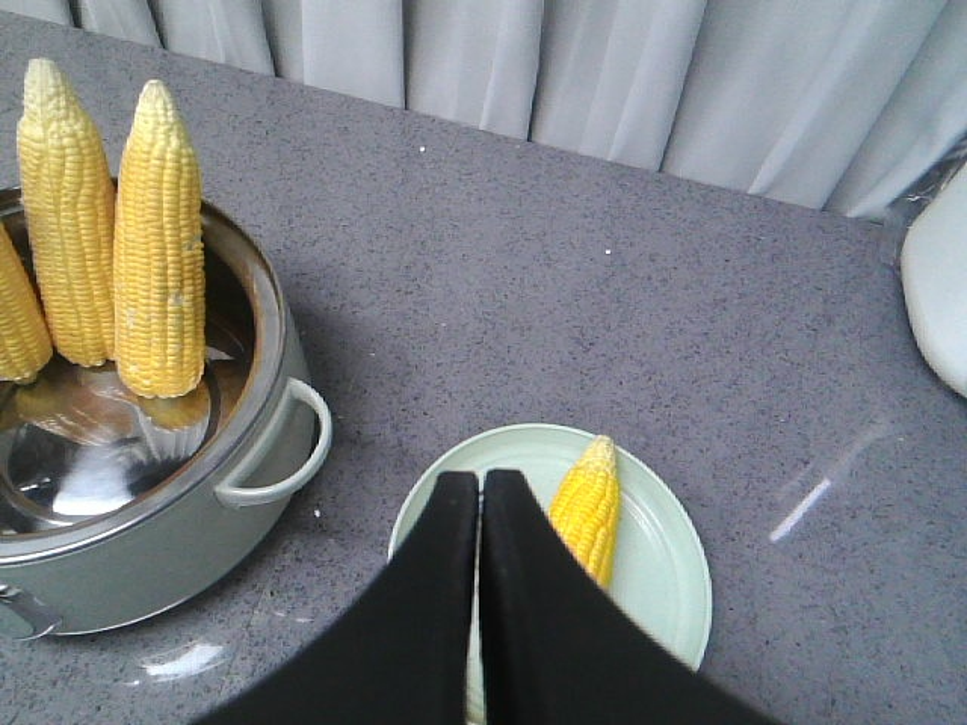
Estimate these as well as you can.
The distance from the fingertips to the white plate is 14.6 inches.
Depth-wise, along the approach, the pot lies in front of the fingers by 12.2 inches.
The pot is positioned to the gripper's left.
